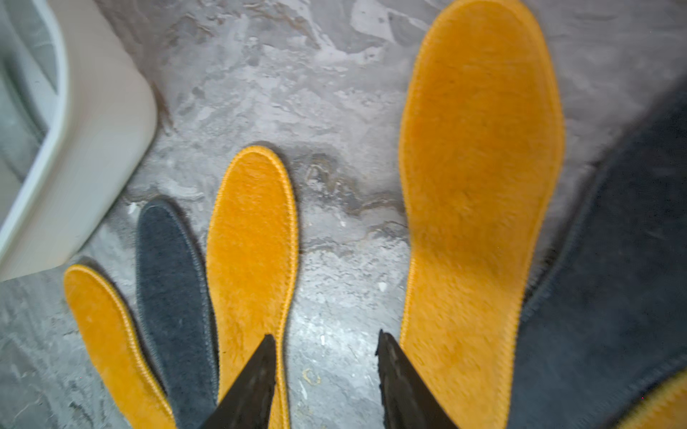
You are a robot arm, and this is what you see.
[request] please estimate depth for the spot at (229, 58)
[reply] 7.5 inches
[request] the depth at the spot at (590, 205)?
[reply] 4.8 inches
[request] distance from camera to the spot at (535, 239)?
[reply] 5.0 inches
